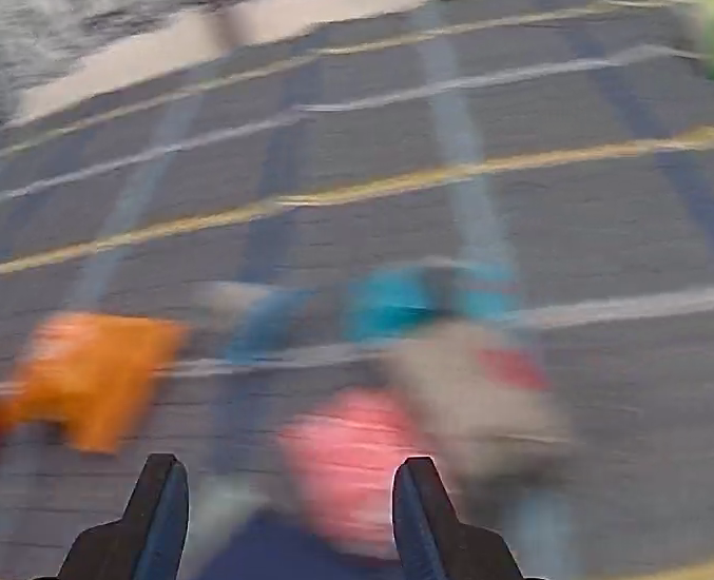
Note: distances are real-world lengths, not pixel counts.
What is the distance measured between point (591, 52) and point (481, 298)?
0.845 ft

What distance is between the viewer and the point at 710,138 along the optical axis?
29.6 cm

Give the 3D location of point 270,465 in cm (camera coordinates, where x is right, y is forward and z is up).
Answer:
(-2.9, 21.6, -6.0)

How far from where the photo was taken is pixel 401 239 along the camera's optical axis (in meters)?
0.29

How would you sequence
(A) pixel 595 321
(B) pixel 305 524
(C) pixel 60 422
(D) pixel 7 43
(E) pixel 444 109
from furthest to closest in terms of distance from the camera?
(D) pixel 7 43 > (E) pixel 444 109 > (C) pixel 60 422 > (A) pixel 595 321 > (B) pixel 305 524

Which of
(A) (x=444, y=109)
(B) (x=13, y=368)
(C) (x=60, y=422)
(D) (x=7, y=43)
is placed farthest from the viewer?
(D) (x=7, y=43)

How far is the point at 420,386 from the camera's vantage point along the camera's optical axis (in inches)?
7.64

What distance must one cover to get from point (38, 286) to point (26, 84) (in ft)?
1.63

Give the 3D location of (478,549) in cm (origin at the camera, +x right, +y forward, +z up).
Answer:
(1.8, 8.8, -3.7)

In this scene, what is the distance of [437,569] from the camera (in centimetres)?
8.4

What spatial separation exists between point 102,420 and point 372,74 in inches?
12.35

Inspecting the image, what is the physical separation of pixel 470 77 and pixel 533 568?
322 millimetres

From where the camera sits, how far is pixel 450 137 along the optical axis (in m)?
0.35

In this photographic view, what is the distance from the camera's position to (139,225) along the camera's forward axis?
1.209 feet

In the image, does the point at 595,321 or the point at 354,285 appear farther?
the point at 354,285

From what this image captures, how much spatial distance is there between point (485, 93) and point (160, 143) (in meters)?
0.23

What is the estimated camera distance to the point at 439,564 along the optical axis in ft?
0.28

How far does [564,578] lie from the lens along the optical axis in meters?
0.16

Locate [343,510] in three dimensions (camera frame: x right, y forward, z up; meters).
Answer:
(-0.003, 0.174, -0.062)

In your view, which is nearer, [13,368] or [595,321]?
[595,321]

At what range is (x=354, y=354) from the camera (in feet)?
0.81

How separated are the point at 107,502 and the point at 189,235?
16.5 centimetres
